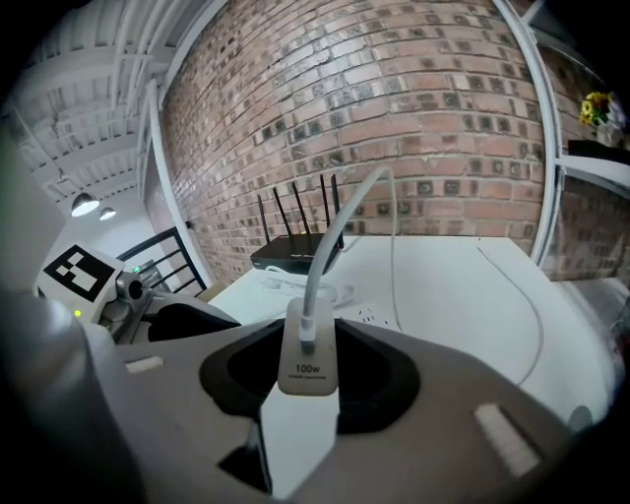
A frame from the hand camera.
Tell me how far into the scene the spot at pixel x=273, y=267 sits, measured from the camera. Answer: Maybe 32.7 cm.
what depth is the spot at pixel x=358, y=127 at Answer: Looks like 35.4 cm.
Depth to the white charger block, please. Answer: 6.7 cm from the camera.
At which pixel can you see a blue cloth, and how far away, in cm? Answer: I don't see any blue cloth in this image.
